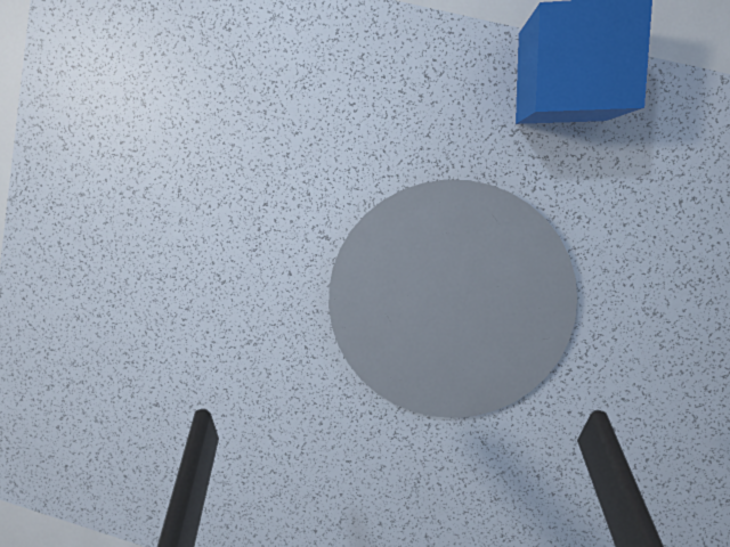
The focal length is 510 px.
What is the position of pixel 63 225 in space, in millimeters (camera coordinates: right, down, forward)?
(-136, -22, 226)

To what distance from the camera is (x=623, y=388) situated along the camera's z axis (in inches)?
8.49

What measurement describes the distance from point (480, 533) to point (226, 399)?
0.130 metres

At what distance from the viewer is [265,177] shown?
21.4 cm

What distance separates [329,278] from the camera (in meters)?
0.219

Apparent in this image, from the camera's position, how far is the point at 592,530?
0.227m

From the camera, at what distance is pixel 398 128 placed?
0.206 metres

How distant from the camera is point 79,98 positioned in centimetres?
21.6

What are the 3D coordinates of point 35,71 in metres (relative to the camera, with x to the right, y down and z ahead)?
(-0.142, -0.087, 0.215)

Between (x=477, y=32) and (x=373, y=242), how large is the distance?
9.0 cm

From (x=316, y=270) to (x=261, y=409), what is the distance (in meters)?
0.070

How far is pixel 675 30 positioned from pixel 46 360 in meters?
0.299

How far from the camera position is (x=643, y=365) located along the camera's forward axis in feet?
0.700

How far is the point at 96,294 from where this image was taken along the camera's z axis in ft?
0.755
